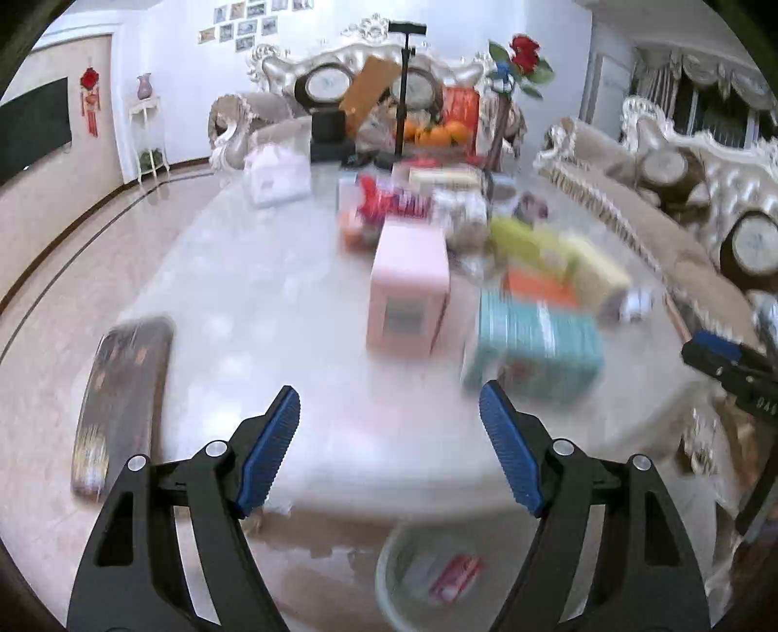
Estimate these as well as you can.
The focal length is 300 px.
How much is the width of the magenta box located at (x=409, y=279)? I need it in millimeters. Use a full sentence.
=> A gripper closing on the magenta box located at (x=409, y=279) needs an opening of about 42 millimeters.
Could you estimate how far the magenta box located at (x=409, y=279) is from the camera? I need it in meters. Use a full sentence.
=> Seen from the camera, the magenta box located at (x=409, y=279) lies at a depth of 0.158 meters.
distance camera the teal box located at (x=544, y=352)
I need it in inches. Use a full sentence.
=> Seen from the camera, the teal box located at (x=544, y=352) lies at a depth of 5.6 inches.
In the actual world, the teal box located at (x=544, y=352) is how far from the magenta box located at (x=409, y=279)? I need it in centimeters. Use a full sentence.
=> From the teal box located at (x=544, y=352) to the magenta box located at (x=409, y=279) it is 8.3 centimeters.
